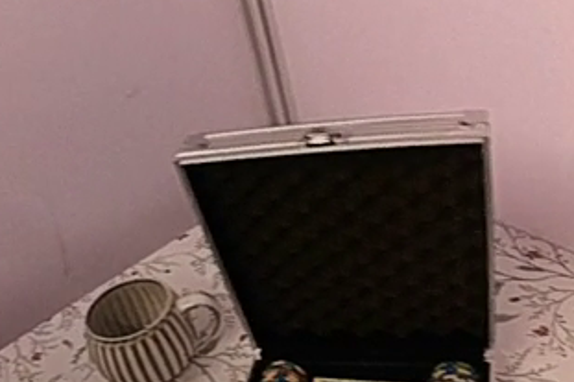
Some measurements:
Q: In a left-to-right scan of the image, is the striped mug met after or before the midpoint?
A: before
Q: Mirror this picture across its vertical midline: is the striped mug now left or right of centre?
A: right
